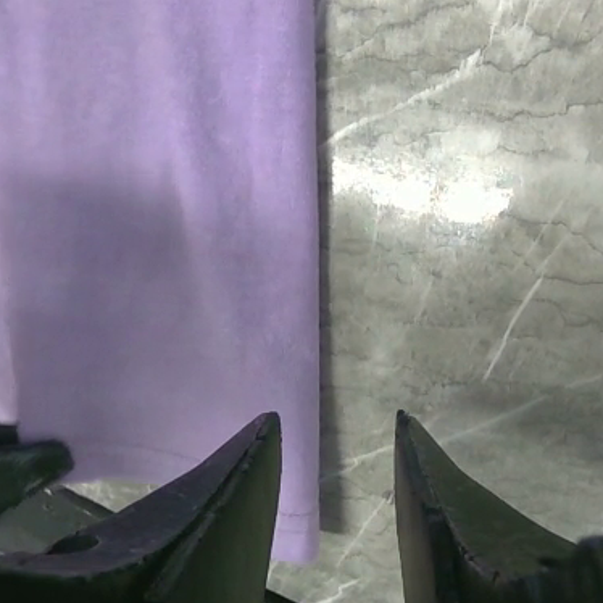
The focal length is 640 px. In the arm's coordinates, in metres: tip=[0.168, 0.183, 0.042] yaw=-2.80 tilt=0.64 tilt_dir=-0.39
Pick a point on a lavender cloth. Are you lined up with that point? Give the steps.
Lavender cloth: pixel (139, 103)
Going straight down, the gripper lands at: (397, 372)
Error right in the picture ~ -0.078 m
Error up in the picture ~ 0.067 m
Picture right, in the arm's axes = (cos(yaw), sin(yaw)) = (cos(-2.80), sin(-2.80)) = (-0.942, -0.335)
Picture up, in the arm's axes = (-sin(yaw), cos(yaw)) = (0.335, -0.942)
Move = error right * picture right + error up * picture up = -0.078 * (-0.942, -0.335) + 0.067 * (0.335, -0.942) = (0.096, -0.037) m
Target = tip + move = (0.168, 0.183) + (0.096, -0.037) = (0.264, 0.146) m
Distance to move = sqrt(0.096**2 + (-0.037)**2) = 0.103 m
Lined up (within 0.02 m)? 0.103 >= 0.02, so no
